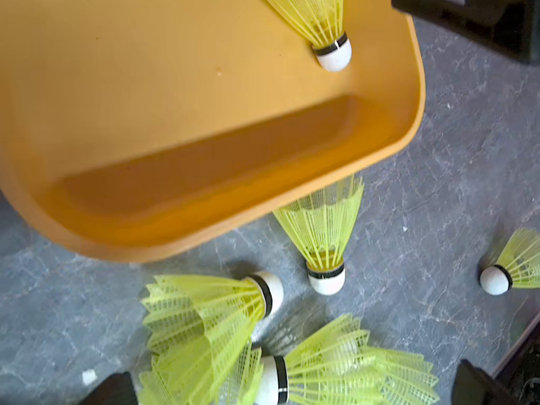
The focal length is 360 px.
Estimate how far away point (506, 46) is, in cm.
12.0
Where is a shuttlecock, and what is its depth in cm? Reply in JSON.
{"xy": [529, 264], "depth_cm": 37.0}
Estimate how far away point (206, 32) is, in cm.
23.0
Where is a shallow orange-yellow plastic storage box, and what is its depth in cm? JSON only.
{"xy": [157, 113], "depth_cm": 21.1}
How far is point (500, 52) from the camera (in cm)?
12.3
